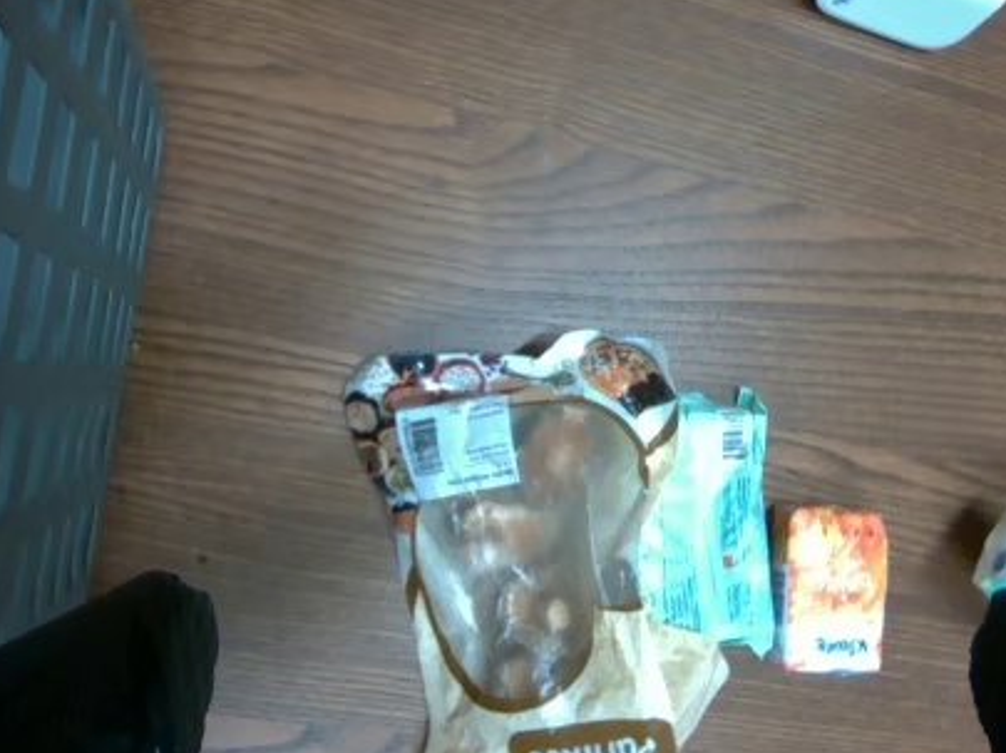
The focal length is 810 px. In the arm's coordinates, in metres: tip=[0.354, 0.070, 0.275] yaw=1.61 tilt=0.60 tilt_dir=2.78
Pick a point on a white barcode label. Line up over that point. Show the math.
White barcode label: at (460, 451)
Going straight down, the gripper lands at: (426, 471)
Error right in the image ≈ 0.013 m
Error up in the image ≈ 0.008 m
Image right, in the arm's axes = (cos(yaw), sin(yaw)) = (cos(1.61), sin(1.61)) = (-0.039, 0.999)
Image up, in the arm's axes = (-sin(yaw), cos(yaw)) = (-0.999, -0.039)
Move = error right × image right + error up × image up = 0.013 × (-0.039, 0.999) + 0.008 × (-0.999, -0.039) = (-0.008, 0.013) m
New position = tip + move = (0.354, 0.070) + (-0.008, 0.013) = (0.346, 0.083) m
Length of the move = √((-0.008)² + 0.013²) = 0.015 m
Lined up to begin with (within 0.02 m)? 0.015 < 0.02, so yes
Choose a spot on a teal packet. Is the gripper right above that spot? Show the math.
Teal packet: at (701, 543)
Going straight down, the gripper lands at: (426, 471)
Error right in the image ≈ 0.127 m
Error up in the image ≈ -0.034 m
Image right, in the arm's axes = (cos(yaw), sin(yaw)) = (cos(1.61), sin(1.61)) = (-0.039, 0.999)
Image up, in the arm's axes = (-sin(yaw), cos(yaw)) = (-0.999, -0.039)
Move = error right × image right + error up × image up = 0.127 × (-0.039, 0.999) + (-0.034) × (-0.999, -0.039) = (0.029, 0.128) m
New position = tip + move = (0.354, 0.070) + (0.029, 0.128) = (0.383, 0.198) m
Length of the move = √(0.029² + 0.128²) = 0.131 m
Lined up (within 0.02 m)? 0.131 ≥ 0.02, so no
